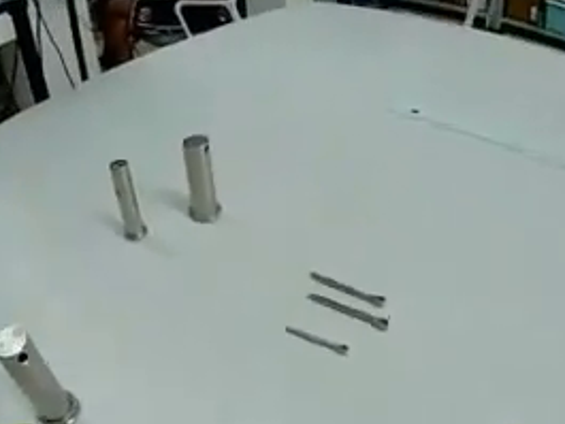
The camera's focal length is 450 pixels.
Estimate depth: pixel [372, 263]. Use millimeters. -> It's about 304 mm away.
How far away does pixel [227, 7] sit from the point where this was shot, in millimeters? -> I'd estimate 2072 mm.
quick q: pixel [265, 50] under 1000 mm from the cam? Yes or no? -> Yes
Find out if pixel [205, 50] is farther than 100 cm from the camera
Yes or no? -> No
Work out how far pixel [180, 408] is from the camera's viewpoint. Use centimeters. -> It's 21.5 cm away.
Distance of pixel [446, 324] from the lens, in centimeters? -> Depth: 25.8 cm.
